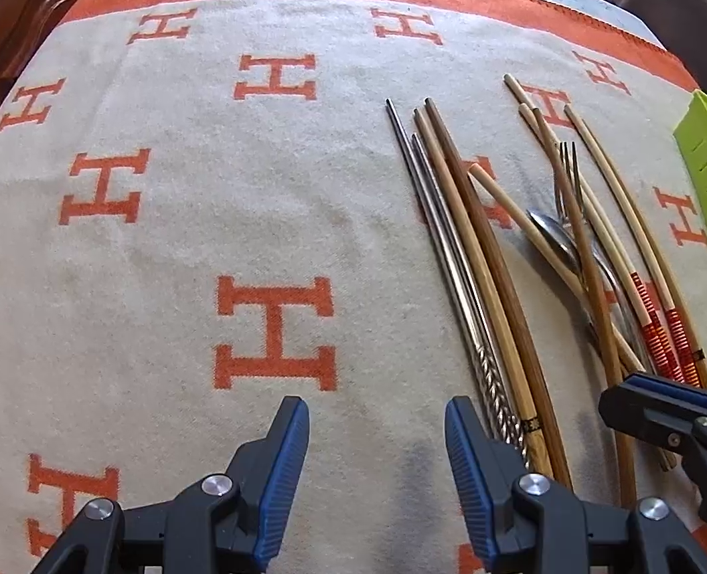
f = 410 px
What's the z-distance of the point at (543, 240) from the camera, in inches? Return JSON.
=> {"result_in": 6.7}
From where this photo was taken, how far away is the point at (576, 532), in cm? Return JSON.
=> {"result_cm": 5.8}
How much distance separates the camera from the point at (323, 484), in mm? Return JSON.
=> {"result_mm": 133}
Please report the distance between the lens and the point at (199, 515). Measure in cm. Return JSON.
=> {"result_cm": 6.8}
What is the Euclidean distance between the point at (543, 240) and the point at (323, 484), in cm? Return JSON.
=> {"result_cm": 13.8}
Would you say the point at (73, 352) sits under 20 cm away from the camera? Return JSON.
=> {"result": true}
